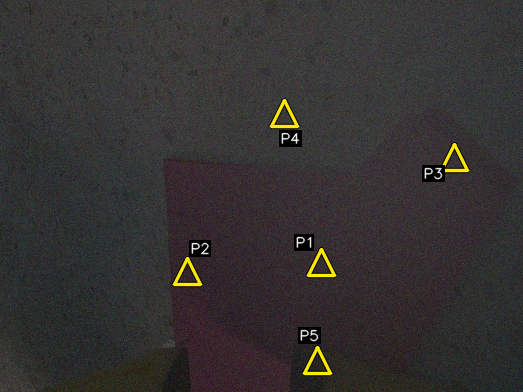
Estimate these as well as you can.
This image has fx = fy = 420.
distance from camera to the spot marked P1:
8.2 cm
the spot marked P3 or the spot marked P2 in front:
the spot marked P3
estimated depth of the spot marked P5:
8.0 cm
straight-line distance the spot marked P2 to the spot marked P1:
4.1 cm
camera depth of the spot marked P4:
8.4 cm
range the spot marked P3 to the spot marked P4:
3.3 cm
